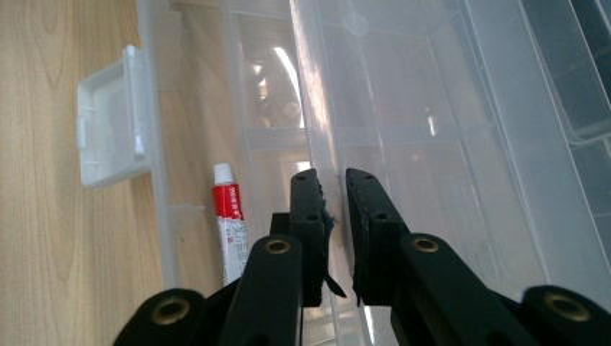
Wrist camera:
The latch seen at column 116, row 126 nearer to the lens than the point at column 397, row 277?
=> No.
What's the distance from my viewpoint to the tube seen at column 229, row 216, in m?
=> About 0.238 meters from the camera.
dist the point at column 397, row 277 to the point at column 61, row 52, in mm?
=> Looks like 299 millimeters.
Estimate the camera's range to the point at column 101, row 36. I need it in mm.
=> Approximately 260 millimeters.
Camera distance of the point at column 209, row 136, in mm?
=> The point at column 209, row 136 sits about 272 millimeters away.
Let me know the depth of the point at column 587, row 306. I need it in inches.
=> It's roughly 2.1 inches from the lens.
